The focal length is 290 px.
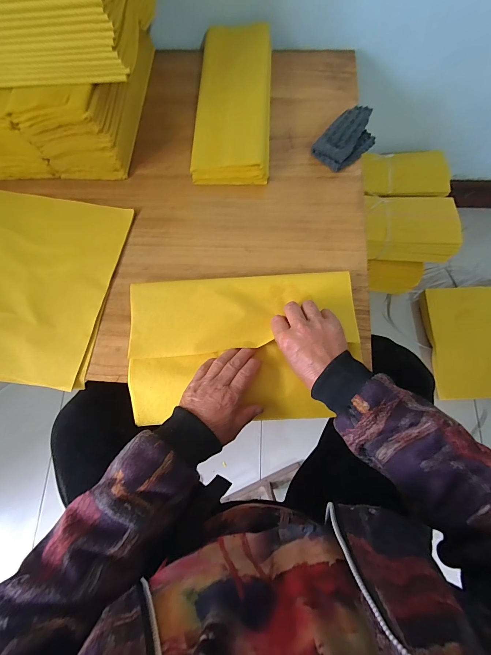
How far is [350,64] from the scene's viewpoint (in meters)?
0.554

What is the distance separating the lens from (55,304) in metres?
0.437

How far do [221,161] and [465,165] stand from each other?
761mm

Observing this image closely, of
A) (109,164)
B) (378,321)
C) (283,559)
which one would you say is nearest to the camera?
(283,559)

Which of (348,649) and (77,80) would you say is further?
(77,80)

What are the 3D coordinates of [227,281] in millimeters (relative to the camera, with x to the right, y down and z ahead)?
(-26, -66, 418)

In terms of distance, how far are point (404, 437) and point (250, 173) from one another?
0.425m

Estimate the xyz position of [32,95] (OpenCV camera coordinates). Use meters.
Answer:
(-0.300, -0.326, 0.407)

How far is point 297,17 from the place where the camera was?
652mm

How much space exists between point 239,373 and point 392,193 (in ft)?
2.144

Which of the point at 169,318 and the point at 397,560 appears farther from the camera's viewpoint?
the point at 169,318

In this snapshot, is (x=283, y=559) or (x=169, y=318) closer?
(x=283, y=559)

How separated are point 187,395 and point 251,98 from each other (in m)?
0.487

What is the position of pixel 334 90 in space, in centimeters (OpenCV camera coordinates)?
(16.3, -43.5, 53.1)

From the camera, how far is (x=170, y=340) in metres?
0.407

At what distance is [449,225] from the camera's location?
653mm

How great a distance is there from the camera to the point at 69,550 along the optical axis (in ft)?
0.813

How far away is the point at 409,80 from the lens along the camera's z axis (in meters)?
0.713

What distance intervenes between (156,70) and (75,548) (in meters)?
0.769

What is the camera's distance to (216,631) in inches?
7.32

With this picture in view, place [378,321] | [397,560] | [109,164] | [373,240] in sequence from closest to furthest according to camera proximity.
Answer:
1. [397,560]
2. [109,164]
3. [373,240]
4. [378,321]

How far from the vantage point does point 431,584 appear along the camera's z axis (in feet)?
0.618

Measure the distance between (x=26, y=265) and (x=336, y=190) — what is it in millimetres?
509
